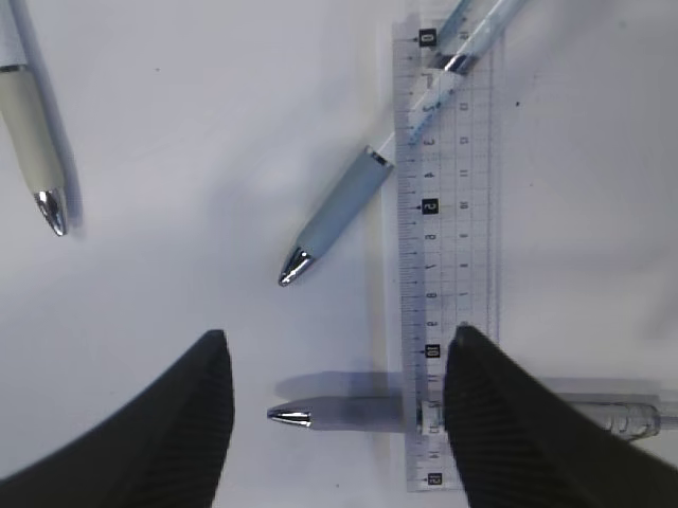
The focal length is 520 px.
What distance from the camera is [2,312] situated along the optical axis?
194mm

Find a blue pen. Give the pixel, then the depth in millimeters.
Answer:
[345,206], 170 millimeters

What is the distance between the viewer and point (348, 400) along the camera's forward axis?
7.53 inches

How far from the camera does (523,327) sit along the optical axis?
18.7 cm

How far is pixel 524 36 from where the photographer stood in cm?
16.3

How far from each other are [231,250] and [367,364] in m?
0.065

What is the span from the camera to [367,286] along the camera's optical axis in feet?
0.608

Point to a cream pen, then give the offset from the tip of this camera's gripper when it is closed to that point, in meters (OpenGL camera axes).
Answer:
(31, 126), offset (-0.098, 0.060, -0.046)

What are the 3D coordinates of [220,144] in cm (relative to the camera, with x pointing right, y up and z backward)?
(-4.1, 3.0, -17.5)

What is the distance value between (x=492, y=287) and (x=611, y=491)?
12.4cm

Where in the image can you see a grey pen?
(356, 413)

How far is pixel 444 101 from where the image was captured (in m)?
0.162

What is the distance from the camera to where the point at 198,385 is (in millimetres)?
93

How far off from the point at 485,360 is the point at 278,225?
0.100 m

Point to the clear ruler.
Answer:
(445, 211)

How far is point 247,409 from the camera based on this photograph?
19.9 cm

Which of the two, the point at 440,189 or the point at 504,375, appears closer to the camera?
the point at 504,375

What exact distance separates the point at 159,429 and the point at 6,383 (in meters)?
0.162

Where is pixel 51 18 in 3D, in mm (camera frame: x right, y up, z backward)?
(-93, 69, -168)

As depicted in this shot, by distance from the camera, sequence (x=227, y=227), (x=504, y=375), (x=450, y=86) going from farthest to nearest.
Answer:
1. (x=227, y=227)
2. (x=450, y=86)
3. (x=504, y=375)

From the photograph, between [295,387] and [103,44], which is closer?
[103,44]
